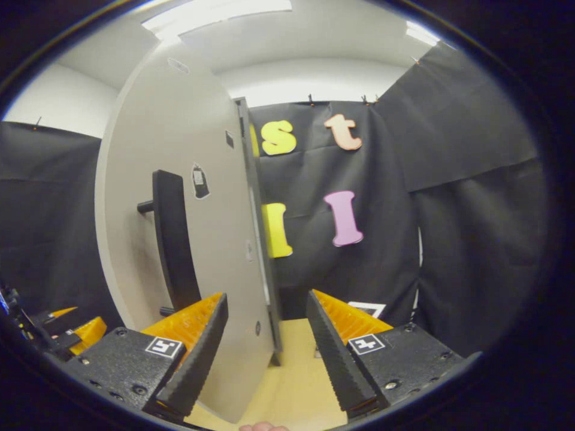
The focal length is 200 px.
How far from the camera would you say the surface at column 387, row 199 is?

91.8 cm

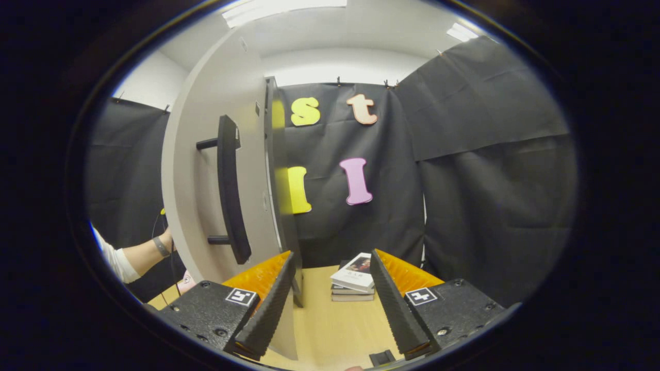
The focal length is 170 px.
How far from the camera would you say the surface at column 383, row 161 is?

95.9 cm

